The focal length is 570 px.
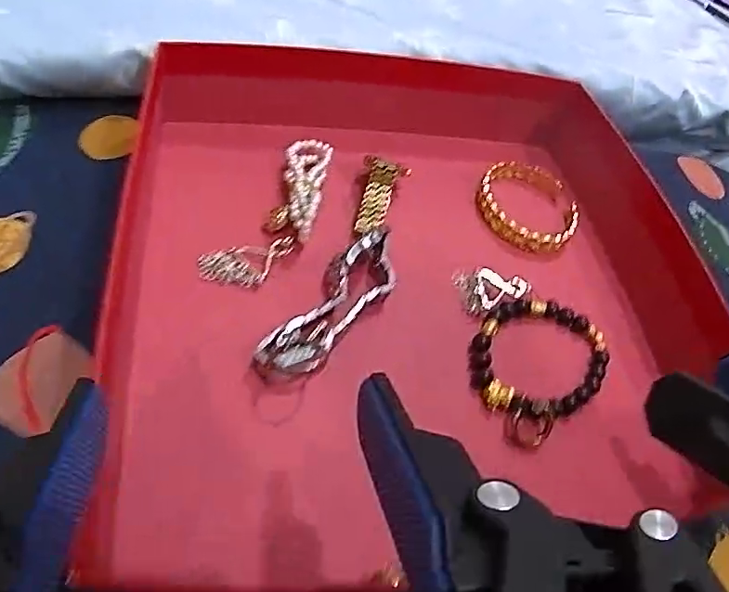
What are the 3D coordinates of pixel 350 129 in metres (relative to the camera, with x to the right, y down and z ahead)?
(-0.006, -0.089, 0.299)

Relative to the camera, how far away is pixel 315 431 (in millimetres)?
196

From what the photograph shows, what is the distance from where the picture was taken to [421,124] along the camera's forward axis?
0.31 metres

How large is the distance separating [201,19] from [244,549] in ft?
0.88

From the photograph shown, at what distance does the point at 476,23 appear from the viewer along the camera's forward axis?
13.94 inches

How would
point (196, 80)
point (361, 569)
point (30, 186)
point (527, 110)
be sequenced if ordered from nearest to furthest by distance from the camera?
point (361, 569) < point (30, 186) < point (196, 80) < point (527, 110)

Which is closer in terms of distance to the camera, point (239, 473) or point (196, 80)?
point (239, 473)

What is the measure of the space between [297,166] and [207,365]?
4.23 inches

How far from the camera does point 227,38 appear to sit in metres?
0.28

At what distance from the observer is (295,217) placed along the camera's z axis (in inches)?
9.61

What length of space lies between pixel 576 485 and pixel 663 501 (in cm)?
4.7

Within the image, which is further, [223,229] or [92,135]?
[92,135]

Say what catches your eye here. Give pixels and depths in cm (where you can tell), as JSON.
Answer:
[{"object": "silver chain", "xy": [322, 317]}, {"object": "red tray", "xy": [415, 71], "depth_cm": 28.3}]

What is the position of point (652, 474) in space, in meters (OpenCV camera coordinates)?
(0.126, 0.077, 0.214)

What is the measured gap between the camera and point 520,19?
1.253ft

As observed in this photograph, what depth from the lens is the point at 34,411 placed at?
17.2 centimetres

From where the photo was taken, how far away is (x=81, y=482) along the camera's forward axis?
0.300ft

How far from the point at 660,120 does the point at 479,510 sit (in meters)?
0.42
